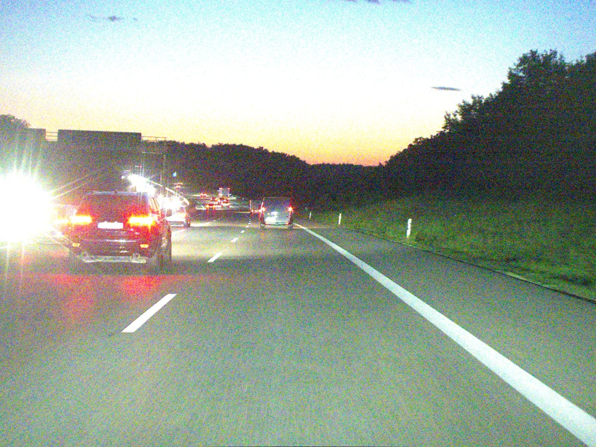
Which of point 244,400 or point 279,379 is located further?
point 279,379

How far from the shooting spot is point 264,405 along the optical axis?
965 centimetres

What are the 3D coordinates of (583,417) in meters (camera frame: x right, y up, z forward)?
(2.08, -1.40, 9.30)

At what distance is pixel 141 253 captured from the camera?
2448 cm

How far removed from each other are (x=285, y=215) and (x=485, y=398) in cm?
6550

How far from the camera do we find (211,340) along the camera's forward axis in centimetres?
1415

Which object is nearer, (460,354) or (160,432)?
(160,432)

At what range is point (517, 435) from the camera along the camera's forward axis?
8558mm

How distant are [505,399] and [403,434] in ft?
6.47

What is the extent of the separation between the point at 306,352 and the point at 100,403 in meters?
3.86

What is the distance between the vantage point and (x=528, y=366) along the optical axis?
1222 cm

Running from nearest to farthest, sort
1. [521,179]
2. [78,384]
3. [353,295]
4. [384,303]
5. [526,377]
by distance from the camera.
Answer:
[78,384] < [526,377] < [384,303] < [353,295] < [521,179]

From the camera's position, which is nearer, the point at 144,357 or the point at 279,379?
the point at 279,379

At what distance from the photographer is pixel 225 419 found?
29.8 ft

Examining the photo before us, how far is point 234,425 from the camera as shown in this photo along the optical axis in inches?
346

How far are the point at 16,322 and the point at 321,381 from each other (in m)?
6.25

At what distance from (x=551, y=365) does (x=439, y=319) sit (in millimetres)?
4790

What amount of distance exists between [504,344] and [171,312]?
5364mm

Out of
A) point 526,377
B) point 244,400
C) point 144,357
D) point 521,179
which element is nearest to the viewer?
point 244,400

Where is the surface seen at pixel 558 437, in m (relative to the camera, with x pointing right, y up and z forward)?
(1.73, -1.41, 8.49)

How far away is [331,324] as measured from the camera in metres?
16.1

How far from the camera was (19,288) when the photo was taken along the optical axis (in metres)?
21.9

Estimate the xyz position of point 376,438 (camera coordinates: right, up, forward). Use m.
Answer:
(0.51, -1.40, 8.38)
